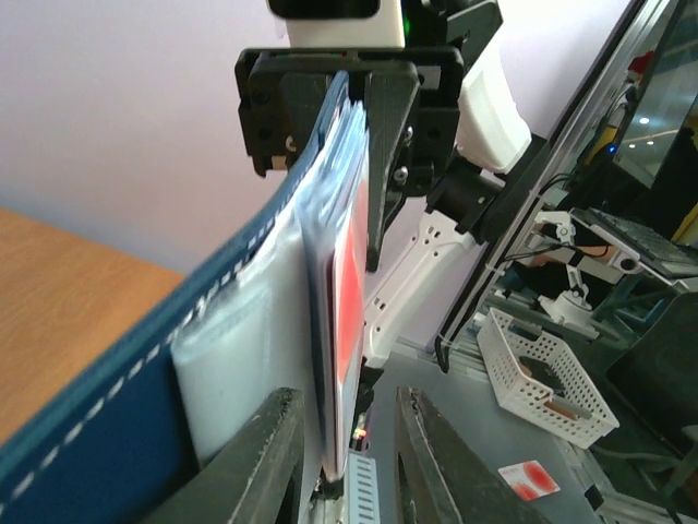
From the viewpoint of this photo, the surface at 651,384 is 71.5 inches away.
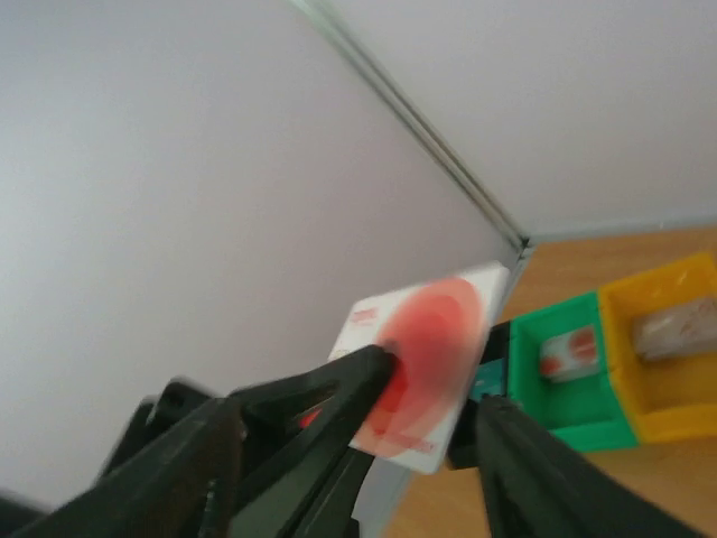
From the viewpoint of this photo, the surface at 454,520 is 22.3 inches away.
